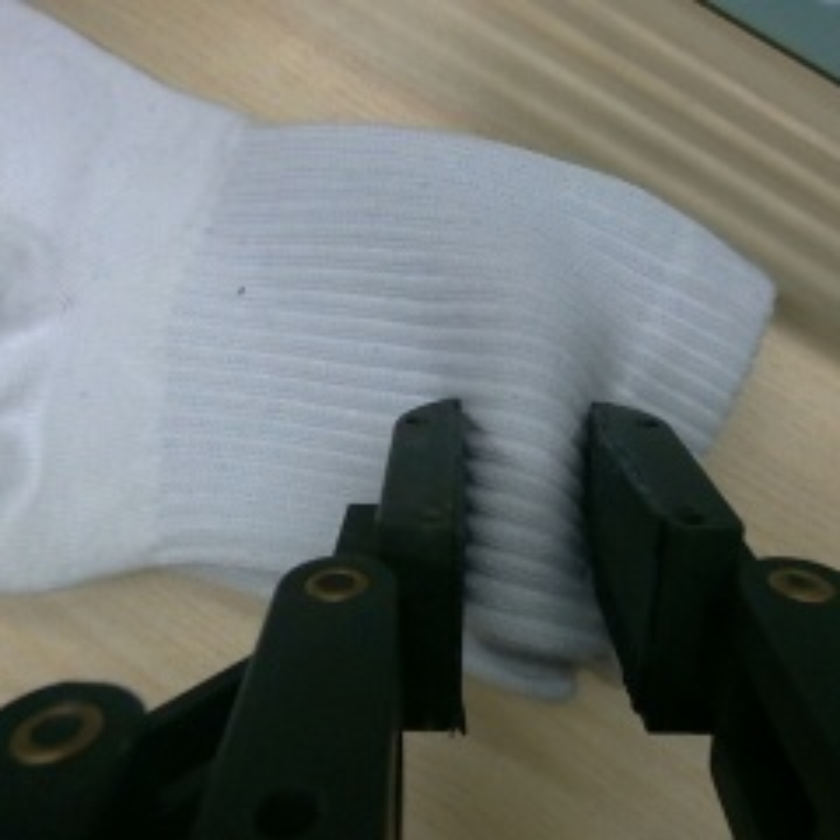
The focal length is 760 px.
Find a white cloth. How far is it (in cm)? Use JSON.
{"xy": [99, 302], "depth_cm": 10.9}
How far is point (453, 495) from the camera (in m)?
0.076
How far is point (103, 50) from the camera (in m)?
0.128
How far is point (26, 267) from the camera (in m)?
0.110
